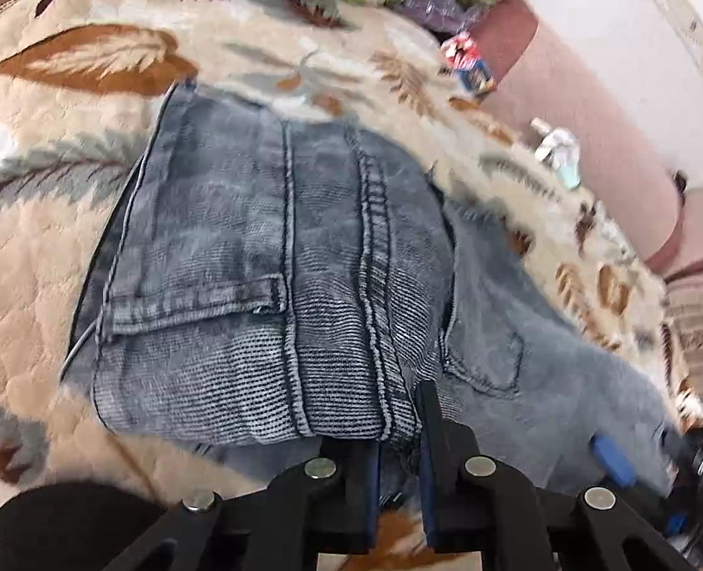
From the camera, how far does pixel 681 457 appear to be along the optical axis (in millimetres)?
154

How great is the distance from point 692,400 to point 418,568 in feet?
2.38

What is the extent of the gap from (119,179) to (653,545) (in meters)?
0.26

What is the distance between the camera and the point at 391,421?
95mm

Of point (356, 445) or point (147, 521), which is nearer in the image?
point (356, 445)

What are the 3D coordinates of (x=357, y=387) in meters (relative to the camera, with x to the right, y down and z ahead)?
(0.001, 0.027, 0.101)

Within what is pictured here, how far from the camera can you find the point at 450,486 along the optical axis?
0.07 metres

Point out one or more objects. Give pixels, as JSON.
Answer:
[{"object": "pants", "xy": [292, 262]}, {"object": "leaf-print blanket", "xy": [13, 160]}]

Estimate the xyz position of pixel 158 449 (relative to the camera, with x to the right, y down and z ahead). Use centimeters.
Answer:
(-8.9, 7.3, 15.1)

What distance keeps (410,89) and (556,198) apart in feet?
1.05

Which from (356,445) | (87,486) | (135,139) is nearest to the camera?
(356,445)

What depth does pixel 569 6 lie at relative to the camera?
0.68m

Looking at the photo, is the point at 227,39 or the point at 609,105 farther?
the point at 609,105

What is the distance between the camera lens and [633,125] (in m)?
0.72

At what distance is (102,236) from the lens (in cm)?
16.4

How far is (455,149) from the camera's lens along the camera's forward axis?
1.479 feet

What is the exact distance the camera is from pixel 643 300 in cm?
67.7

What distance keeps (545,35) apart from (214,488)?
2.907ft
